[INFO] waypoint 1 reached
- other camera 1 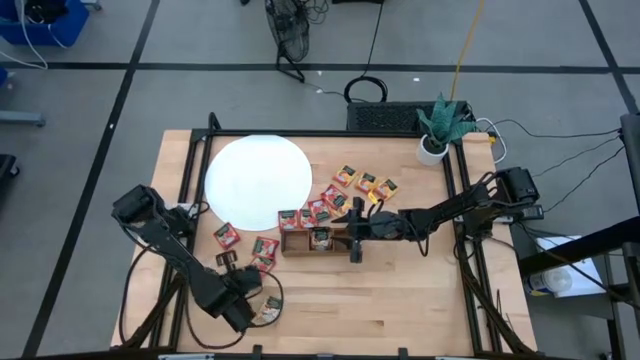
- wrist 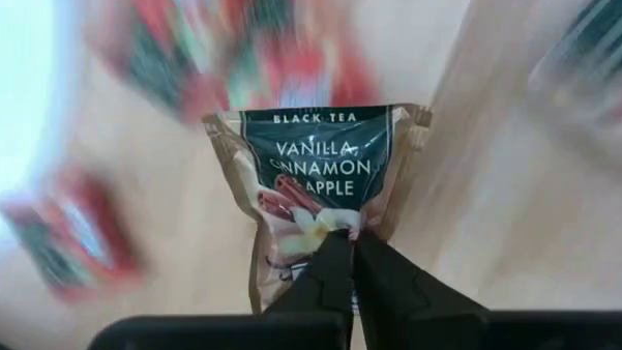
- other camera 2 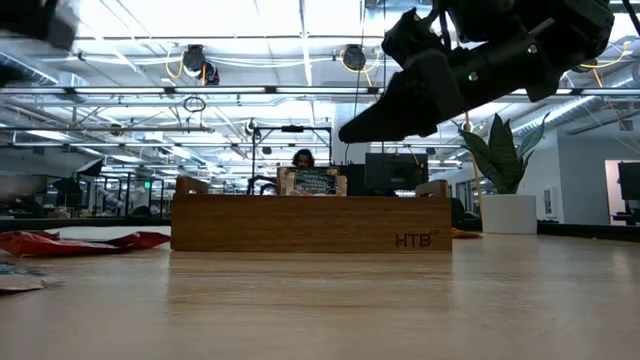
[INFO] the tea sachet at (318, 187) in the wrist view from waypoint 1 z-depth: 10 cm
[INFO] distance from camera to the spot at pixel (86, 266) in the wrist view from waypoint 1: 20 cm
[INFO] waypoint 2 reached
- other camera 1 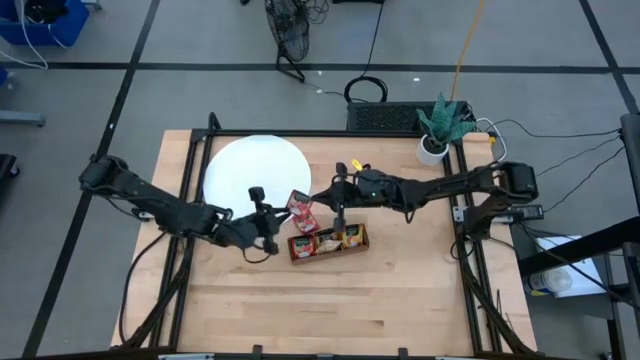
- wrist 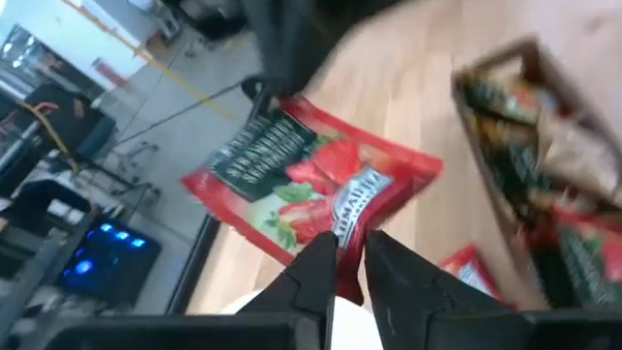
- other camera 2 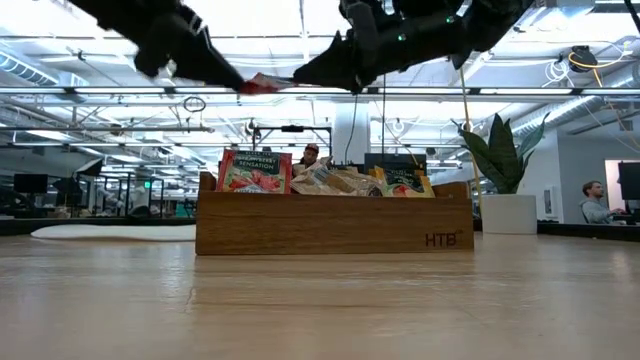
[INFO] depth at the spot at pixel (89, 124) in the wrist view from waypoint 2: 340 cm
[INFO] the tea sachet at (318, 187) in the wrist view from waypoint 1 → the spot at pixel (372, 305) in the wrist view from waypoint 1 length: 4 cm
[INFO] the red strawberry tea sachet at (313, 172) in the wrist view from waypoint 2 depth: 13 cm
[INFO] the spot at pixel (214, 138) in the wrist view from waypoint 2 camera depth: 300 cm
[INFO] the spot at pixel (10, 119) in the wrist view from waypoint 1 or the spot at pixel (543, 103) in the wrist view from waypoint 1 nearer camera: the spot at pixel (543, 103) in the wrist view from waypoint 1
